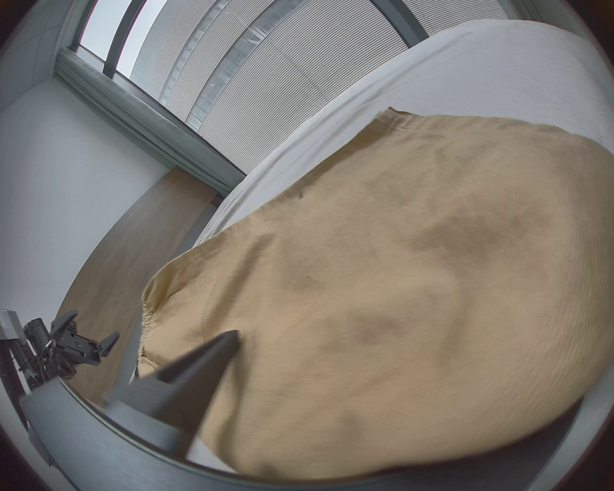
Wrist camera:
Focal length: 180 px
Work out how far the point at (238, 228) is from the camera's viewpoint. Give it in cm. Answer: Looks like 24.4cm.
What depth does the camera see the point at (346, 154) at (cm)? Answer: 20.3cm.
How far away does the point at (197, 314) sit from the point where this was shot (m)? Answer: That's 0.182m.
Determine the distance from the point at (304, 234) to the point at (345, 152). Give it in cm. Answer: Estimated: 12.5cm.
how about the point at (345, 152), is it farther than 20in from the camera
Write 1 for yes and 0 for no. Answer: 0
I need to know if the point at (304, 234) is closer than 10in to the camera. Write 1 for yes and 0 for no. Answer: 1
